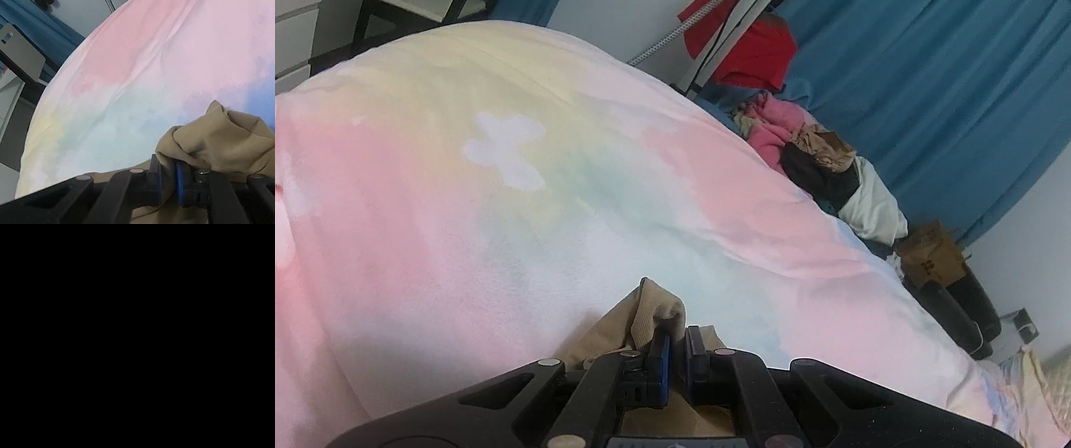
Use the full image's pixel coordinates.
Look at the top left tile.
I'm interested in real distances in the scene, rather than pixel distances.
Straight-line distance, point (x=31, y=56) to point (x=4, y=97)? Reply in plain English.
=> Somewhere around 1.0 feet.
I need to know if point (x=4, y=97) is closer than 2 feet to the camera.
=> Nope.
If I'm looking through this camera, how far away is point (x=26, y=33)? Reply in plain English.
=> It's about 4.9 feet away.
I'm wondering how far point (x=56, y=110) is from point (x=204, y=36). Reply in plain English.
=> ~1.1 feet
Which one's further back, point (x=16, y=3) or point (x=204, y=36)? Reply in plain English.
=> The farther one is point (x=16, y=3).
